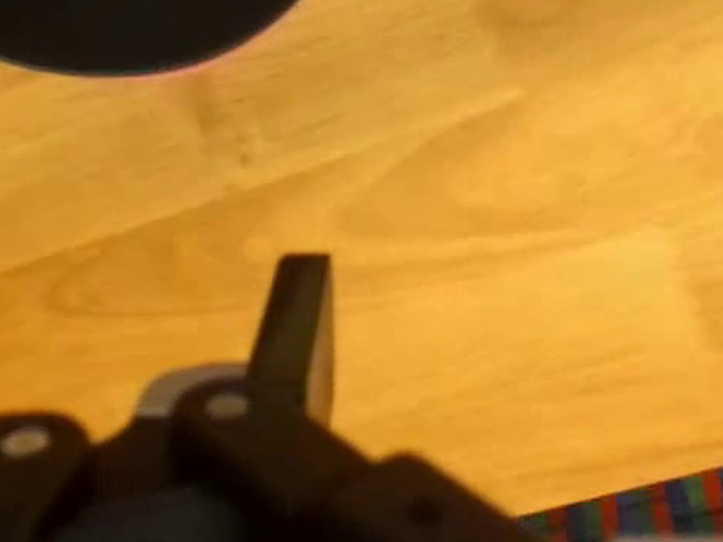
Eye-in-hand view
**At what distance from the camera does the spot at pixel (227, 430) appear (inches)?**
4 inches

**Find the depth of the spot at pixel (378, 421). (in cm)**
54 centimetres

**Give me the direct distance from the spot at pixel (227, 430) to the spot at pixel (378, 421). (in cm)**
44 centimetres

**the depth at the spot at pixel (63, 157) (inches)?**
19 inches

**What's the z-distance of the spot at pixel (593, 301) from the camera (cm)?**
49 centimetres

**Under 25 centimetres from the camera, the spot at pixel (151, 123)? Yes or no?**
No

